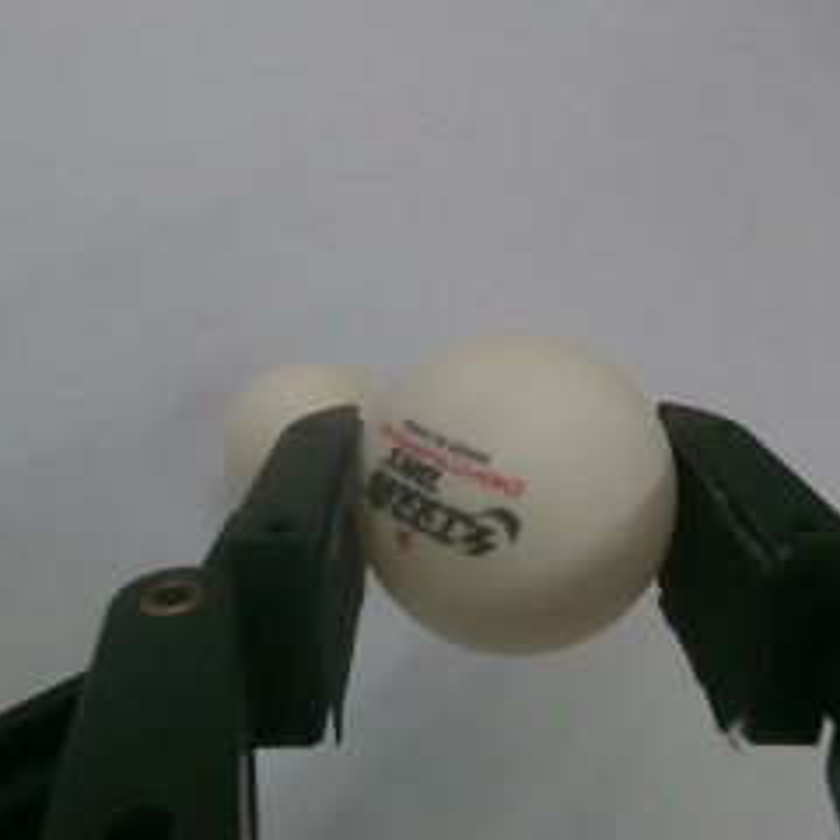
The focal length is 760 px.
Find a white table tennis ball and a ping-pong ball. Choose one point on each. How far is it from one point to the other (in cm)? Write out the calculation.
White table tennis ball: at (302, 390), depth ~ 17.0 cm
Ping-pong ball: at (519, 470), depth ~ 6.8 cm
Offset across the image ~ 3.9 cm
Depth offset = 17.0 - 6.8 = 10.2 cm
Straight-line distance = sqrt(offset across the image**2 + depth offset**2) = sqrt(3.9**2 + 10.2**2) = 10.9 cm
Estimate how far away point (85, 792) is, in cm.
4.8
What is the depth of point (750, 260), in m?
0.297
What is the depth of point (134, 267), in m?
0.220
